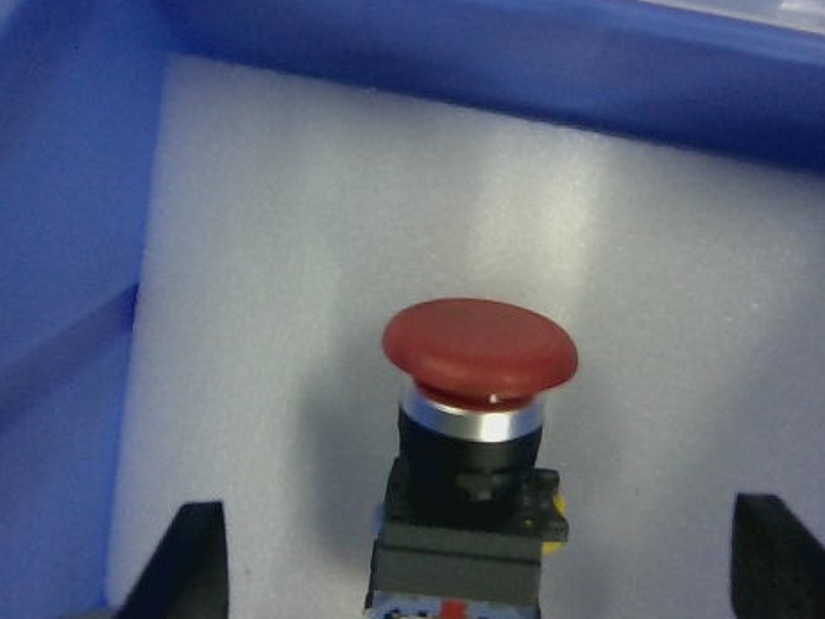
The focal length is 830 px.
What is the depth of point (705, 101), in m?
0.169
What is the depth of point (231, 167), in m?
0.197
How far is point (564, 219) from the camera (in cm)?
19.5
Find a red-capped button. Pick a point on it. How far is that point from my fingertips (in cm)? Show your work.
Where the fingertips would meet: at (476, 523), depth ≈ 16.0 cm
Red-capped button: at (478, 353), depth ≈ 16.5 cm
Ahead = object depth − fingertip depth = 16.5 − 16.0 = 0.5 cm
Right of the fingertips ≈ 0.1 cm
Down from the fingertips ≈ -3.2 cm
Straight-line distance = √(ahead² + right² + down²) = √(0.5² + 0.1² + (-3.2)²) = 3.2 cm
